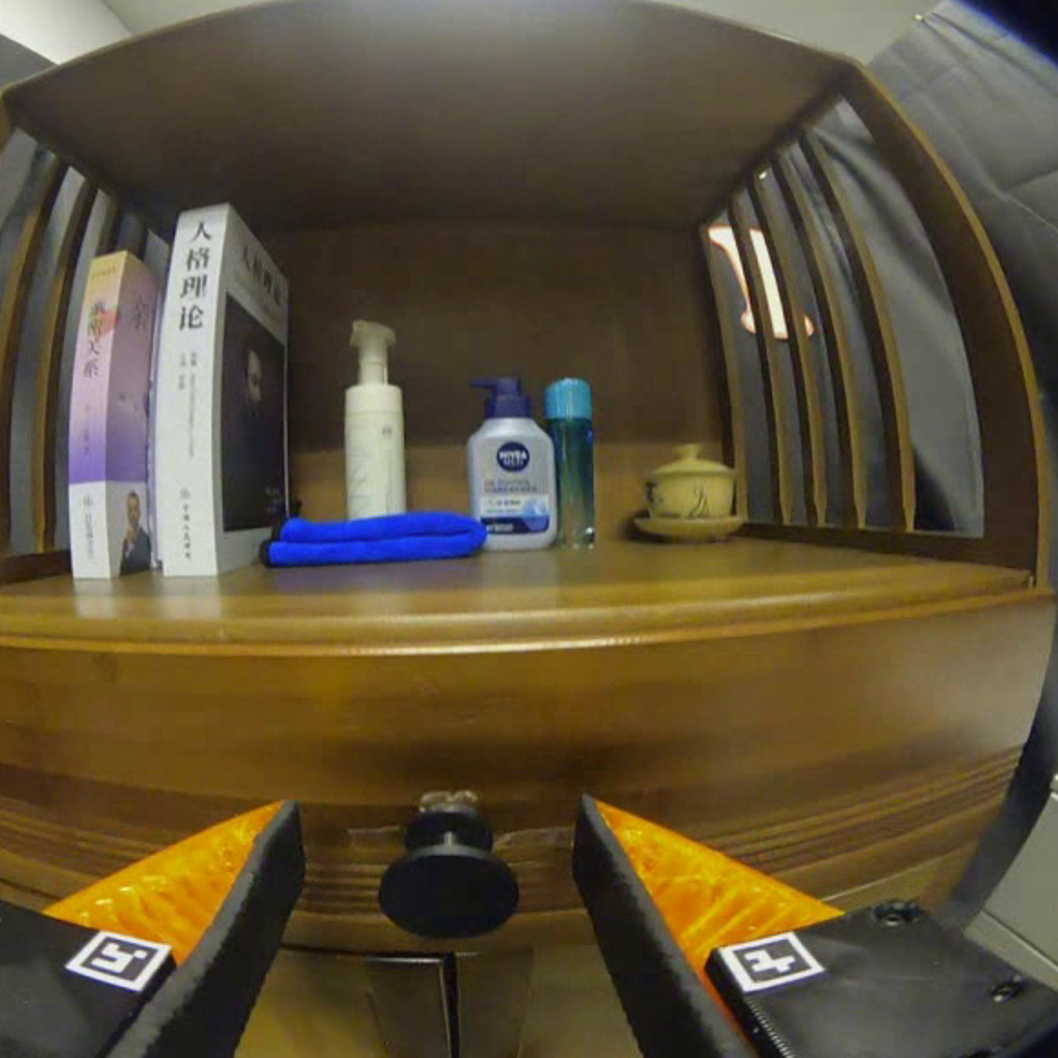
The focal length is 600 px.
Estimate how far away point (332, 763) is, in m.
0.168
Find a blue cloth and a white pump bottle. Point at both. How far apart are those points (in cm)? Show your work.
Blue cloth: at (417, 536), depth ≈ 36.7 cm
White pump bottle: at (370, 403), depth ≈ 40.8 cm
Offset across the image ≈ 11.9 cm
Depth offset = 40.8 - 36.7 = 4.1 cm
Total distance = sqrt(offset across the image^2 + depth offset^2) = sqrt(11.9^2 + 4.1^2) = 12.6 cm
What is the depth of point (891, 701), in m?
0.170
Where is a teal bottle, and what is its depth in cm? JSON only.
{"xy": [563, 394], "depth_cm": 42.0}
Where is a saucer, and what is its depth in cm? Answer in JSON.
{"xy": [685, 530], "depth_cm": 42.4}
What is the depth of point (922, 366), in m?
0.777
